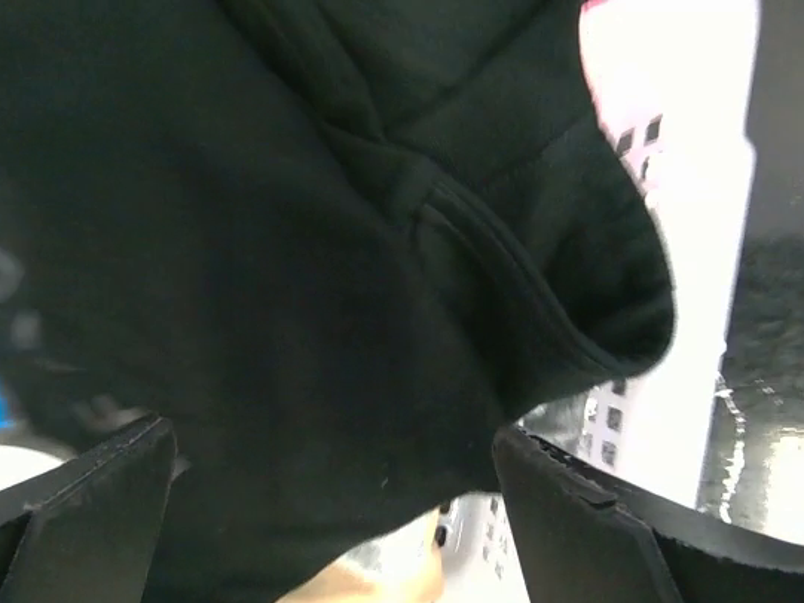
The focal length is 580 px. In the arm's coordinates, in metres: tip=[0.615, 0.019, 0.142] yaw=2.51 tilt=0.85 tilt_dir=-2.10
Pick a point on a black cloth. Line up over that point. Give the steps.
Black cloth: pixel (342, 263)
Spot straight below the gripper: (349, 419)
Gap right in the image: about -0.002 m
Gap up in the image: about 0.048 m
Image right, in the arm's axes = (cos(yaw), sin(yaw)) = (cos(2.51), sin(2.51)) = (-0.807, 0.590)
Image up, in the arm's axes = (-sin(yaw), cos(yaw)) = (-0.590, -0.807)
Move = gap right * image right + gap up * image up = -0.002 * (-0.807, 0.590) + 0.048 * (-0.590, -0.807) = (-0.027, -0.040) m
Goal = tip + move = (0.615, 0.019) + (-0.027, -0.040) = (0.588, -0.021) m
Length of the move = sqrt((-0.027)^2 + (-0.040)^2) = 0.048 m
Lined up already (within 0.02 m)? 0.048 >= 0.02, so no
